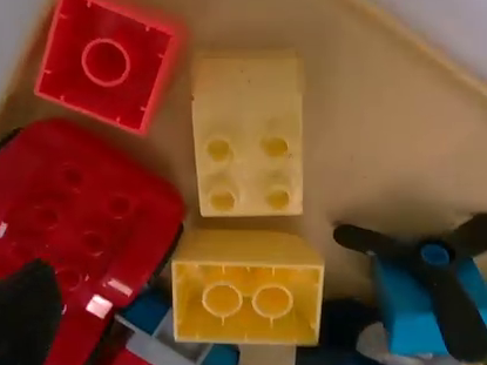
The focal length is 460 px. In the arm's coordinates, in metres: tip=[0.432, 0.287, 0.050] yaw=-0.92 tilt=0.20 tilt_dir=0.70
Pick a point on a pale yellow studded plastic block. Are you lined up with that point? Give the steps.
Pale yellow studded plastic block: pixel (248, 130)
Where the gripper would land: (280, 191)
Error right in the image ≈ -0.009 m
Error up in the image ≈ 0.018 m
Image right, in the arm's axes = (cos(yaw), sin(yaw)) = (cos(-0.92), sin(-0.92)) = (0.606, -0.796)
Image up, in the arm's axes = (-sin(yaw), cos(yaw)) = (0.796, 0.606)
Move = error right × image right + error up × image up = -0.009 × (0.606, -0.796) + 0.018 × (0.796, 0.606) = (0.009, 0.018) m
Goal = tip + move = (0.432, 0.287) + (0.009, 0.018) = (0.441, 0.305) m
Distance to move = √(0.009² + 0.018²) = 0.02012 m
Lined up (within 0.02 m)? 0.02012 ≥ 0.02, so no
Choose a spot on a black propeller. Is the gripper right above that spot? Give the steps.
Black propeller: pixel (454, 306)
Where the gripper would land: (280, 191)
Error right in the image ≈ 0.052 m
Error up in the image ≈ -0.031 m
Image right, in the arm's axes = (cos(yaw), sin(yaw)) = (cos(-0.92), sin(-0.92)) = (0.606, -0.796)
Image up, in the arm's axes = (-sin(yaw), cos(yaw)) = (0.796, 0.606)
Move = error right × image right + error up × image up = 0.052 × (0.606, -0.796) + (-0.031) × (0.796, 0.606) = (0.007, -0.060) m
Goal = tip + move = (0.432, 0.287) + (0.007, -0.060) = (0.439, 0.227) m
Distance to move = √(0.007² + (-0.060)²) = 0.060 m
Lined up (within 0.02 m)? 0.060 ≥ 0.02, so no
